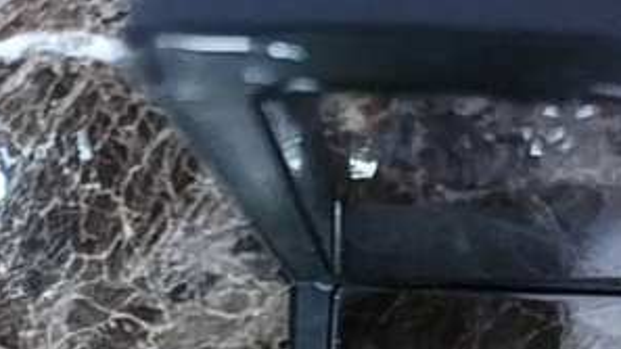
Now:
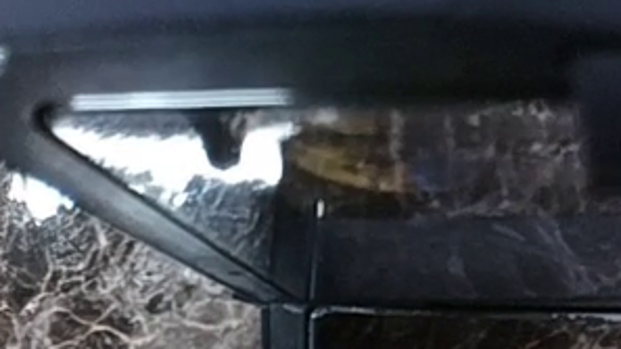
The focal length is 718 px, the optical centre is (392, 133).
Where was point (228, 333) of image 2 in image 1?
[249, 321]
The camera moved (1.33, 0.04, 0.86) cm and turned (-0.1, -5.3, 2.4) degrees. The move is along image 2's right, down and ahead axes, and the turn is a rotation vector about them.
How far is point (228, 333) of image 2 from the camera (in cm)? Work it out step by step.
Match in image 1: (249, 321)
Lens distortion: too large to triangulate
Depth by eye ~ 10.2 cm
